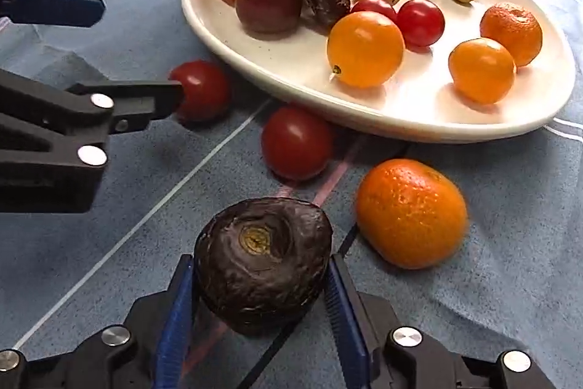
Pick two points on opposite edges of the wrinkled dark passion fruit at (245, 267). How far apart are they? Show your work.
True span ≈ 4.1 cm
Edges: (194, 267), (326, 267)
Span in pixels = 326 - 194 = 132 px
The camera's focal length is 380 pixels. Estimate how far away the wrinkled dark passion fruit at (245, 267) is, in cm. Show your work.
Distance = focal length × true span / span in pixels = 380 × 4.1 / 132 = 11.8 cm
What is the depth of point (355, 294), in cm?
9.6
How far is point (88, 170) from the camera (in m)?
0.094
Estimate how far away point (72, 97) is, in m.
0.106
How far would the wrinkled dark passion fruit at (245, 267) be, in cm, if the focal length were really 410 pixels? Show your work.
Distance = focal length × true span / span in pixels = 410 × 4.1 / 132 = 12.7 cm
